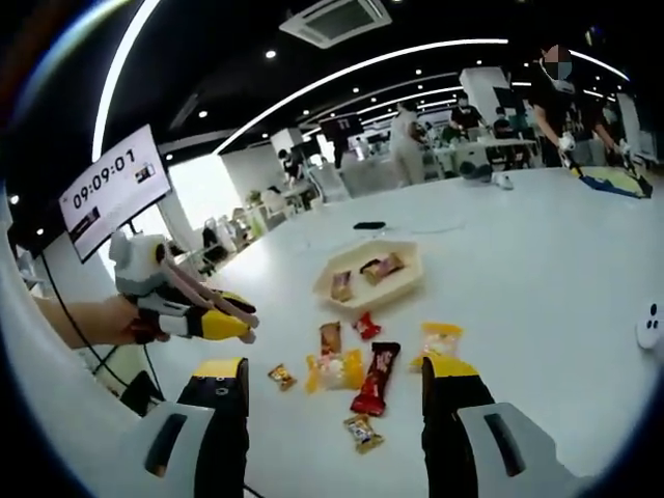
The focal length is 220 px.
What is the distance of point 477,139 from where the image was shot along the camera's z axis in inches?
100.32

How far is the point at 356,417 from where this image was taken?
0.182m

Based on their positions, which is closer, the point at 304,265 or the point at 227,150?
the point at 304,265

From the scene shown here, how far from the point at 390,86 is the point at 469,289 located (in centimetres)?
580.9

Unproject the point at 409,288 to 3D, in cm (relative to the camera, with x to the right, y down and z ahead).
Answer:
(11.6, 5.1, 33.3)

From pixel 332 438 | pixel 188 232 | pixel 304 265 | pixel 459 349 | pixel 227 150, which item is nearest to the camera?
pixel 332 438

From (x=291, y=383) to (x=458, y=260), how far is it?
1.132 ft

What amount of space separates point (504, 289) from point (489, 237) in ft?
0.578

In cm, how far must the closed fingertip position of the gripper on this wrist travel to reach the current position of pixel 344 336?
18.9

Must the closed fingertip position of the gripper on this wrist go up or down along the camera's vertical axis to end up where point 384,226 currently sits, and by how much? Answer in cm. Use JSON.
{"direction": "up", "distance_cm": 14.4}

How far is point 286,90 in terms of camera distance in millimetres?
3482

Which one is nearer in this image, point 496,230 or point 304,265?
point 496,230

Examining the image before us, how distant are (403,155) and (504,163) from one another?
2.046 m

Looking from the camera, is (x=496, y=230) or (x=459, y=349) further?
(x=496, y=230)

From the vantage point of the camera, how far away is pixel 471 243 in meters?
0.391

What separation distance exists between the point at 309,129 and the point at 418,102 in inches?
124.35

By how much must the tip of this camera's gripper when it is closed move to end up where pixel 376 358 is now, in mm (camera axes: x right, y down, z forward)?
(36, 64, 109)

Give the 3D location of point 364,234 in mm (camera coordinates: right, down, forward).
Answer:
(83, -64, 631)

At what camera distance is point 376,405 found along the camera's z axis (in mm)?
184

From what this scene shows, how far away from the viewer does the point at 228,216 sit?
15.640 ft

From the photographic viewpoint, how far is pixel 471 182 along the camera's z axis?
2.506 feet

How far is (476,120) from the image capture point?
8.823 ft

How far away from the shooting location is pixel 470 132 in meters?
2.771

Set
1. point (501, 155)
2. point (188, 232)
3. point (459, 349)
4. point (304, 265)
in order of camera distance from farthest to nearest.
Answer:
point (188, 232) → point (501, 155) → point (304, 265) → point (459, 349)

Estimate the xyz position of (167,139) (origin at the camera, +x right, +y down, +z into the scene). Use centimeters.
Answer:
(-320.8, -224.2, 280.9)

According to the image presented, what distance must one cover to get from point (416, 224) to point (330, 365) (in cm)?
45.9

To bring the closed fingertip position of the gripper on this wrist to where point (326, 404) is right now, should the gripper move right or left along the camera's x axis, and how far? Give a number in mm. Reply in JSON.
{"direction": "left", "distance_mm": 22}
